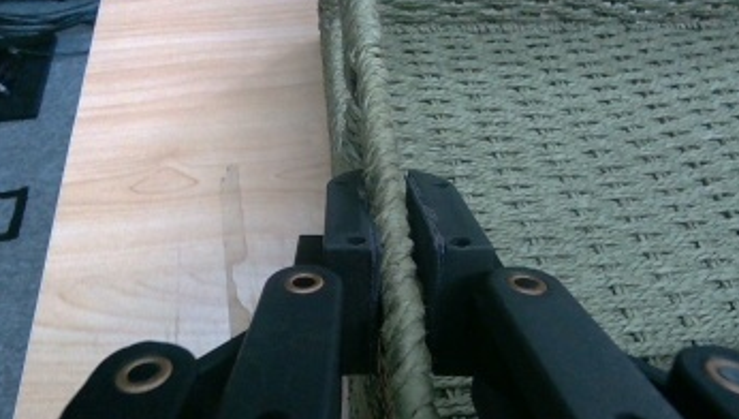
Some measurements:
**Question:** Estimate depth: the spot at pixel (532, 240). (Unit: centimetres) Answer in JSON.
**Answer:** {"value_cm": 20.7}

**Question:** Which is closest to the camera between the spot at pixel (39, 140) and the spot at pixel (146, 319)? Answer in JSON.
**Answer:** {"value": "spot at pixel (146, 319)"}

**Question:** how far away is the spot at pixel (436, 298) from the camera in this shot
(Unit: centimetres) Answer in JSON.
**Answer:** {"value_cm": 7.9}

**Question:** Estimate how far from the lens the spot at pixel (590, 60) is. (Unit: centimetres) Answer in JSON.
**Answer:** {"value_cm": 28.1}

